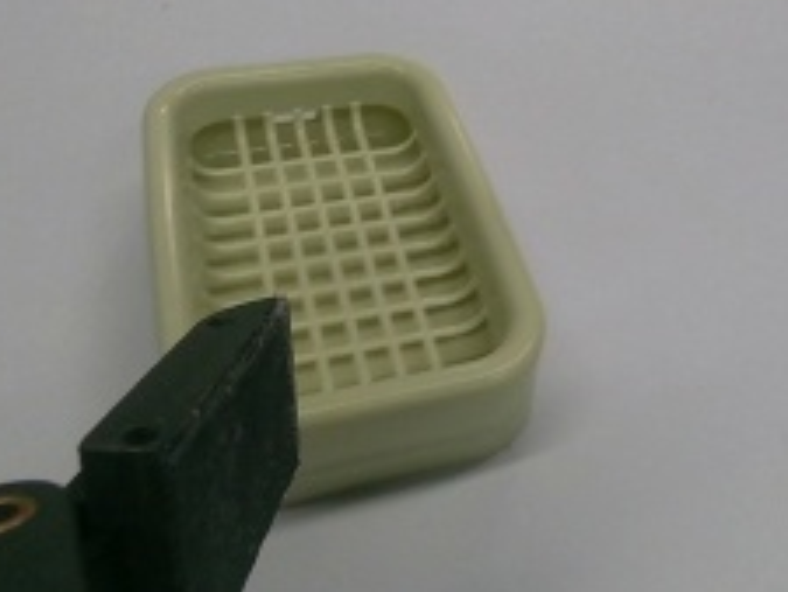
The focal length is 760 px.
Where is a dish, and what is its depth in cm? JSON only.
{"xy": [341, 257], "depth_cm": 20.0}
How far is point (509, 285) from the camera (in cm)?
17.9
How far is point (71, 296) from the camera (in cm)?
20.5
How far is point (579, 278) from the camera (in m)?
0.23
